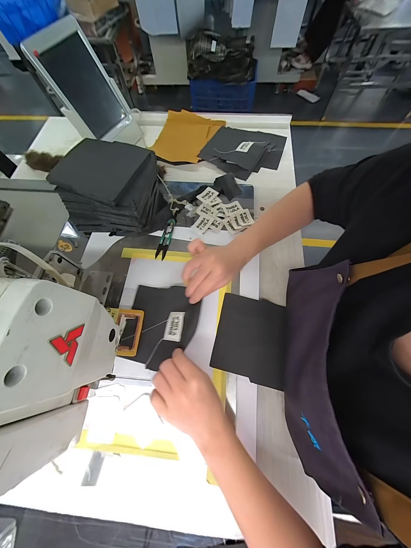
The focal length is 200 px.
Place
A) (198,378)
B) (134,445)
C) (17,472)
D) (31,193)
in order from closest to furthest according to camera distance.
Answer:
(17,472), (198,378), (134,445), (31,193)

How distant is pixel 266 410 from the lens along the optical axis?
345 mm

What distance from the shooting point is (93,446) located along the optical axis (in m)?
0.318

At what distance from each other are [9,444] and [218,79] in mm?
2332

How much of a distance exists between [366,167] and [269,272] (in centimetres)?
23.9

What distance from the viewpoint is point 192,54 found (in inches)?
59.86

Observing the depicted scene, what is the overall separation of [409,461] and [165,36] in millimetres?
2514

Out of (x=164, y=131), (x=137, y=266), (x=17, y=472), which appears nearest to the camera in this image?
(x=17, y=472)

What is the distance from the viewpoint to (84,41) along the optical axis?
445 mm

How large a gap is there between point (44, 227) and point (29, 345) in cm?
48.4

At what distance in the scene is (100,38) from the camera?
1.436m

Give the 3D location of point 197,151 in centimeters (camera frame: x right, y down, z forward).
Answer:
(-2.6, -39.6, 64.9)

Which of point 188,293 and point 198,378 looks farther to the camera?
point 188,293

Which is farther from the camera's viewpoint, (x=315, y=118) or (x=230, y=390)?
(x=315, y=118)

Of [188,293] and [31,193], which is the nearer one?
[188,293]

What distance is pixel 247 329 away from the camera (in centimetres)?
38.4

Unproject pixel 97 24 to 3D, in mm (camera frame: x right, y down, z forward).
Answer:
(-720, -1665, 1342)

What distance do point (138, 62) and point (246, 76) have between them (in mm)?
1092

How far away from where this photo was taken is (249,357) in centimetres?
36.3

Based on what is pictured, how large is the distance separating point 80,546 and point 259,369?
0.351 m

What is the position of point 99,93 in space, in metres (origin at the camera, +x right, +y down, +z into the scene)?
(-0.260, -0.445, 0.495)

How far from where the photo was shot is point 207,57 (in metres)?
1.532

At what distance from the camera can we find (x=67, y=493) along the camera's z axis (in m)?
0.302
